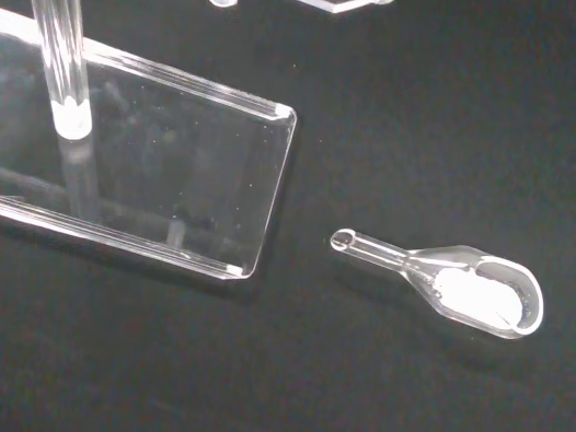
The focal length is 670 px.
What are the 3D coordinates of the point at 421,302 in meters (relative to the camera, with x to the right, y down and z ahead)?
(0.064, 0.042, 0.322)

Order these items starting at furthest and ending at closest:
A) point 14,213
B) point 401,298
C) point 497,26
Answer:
1. point 497,26
2. point 401,298
3. point 14,213

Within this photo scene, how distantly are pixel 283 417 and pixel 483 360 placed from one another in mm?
100

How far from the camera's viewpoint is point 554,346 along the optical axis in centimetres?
33.0

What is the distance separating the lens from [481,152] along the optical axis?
1.189ft

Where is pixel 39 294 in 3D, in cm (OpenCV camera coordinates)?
(-10.4, 3.3, 28.5)

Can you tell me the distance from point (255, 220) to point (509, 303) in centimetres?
12.9

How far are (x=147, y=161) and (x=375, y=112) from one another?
0.124 m

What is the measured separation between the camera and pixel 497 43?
394 millimetres

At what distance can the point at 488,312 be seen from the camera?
1.061 feet

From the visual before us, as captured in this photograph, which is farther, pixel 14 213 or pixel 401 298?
pixel 401 298

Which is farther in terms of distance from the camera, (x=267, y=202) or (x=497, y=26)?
(x=497, y=26)

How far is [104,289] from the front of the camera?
0.292m

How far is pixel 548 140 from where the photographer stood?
37.5cm

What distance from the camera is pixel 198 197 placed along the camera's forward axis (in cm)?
31.6

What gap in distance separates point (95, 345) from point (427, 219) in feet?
0.556

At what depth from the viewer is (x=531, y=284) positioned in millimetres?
324

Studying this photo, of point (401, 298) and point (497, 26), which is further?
point (497, 26)

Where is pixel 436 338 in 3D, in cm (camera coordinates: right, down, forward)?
(7.0, 5.8, 31.7)

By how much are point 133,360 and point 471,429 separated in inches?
6.03

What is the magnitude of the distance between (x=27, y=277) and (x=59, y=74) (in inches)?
3.39

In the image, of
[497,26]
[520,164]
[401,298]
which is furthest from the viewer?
[497,26]

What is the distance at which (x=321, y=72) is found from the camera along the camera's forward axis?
1.175 feet
